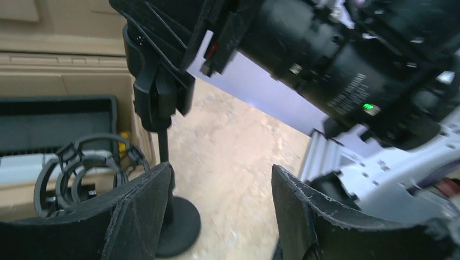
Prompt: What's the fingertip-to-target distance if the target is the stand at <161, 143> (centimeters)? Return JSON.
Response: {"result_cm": 14.9}

